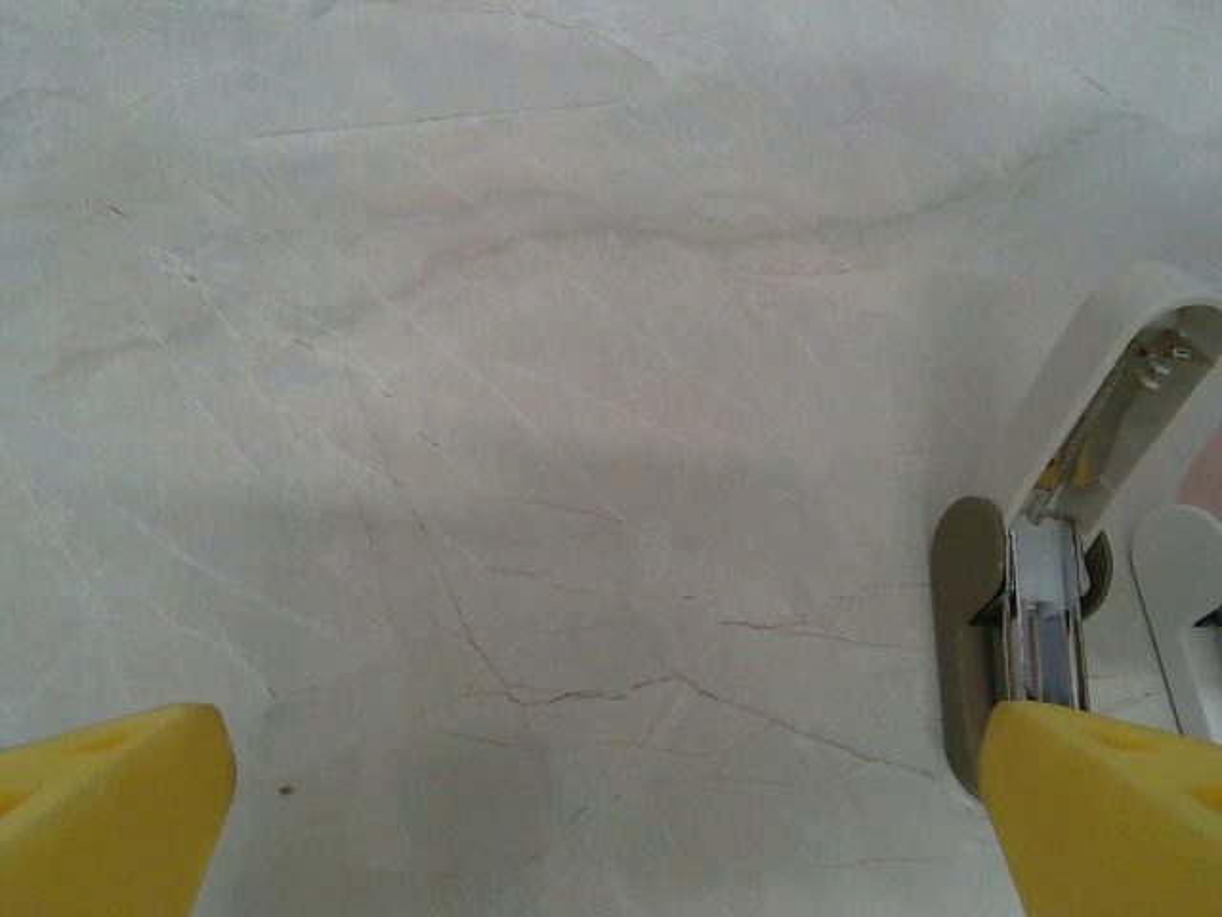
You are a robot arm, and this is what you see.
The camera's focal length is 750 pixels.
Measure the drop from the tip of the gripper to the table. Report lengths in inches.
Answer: Approximately 2.5 inches.
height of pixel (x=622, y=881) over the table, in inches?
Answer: Approximately 0.0 inches.
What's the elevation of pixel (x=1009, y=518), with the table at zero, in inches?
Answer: Approximately 1.0 inches.
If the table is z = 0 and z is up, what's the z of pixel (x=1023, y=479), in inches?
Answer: Approximately 1.3 inches.
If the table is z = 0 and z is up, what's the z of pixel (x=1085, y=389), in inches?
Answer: Approximately 2.1 inches.
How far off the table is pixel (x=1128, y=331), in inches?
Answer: Approximately 2.5 inches.
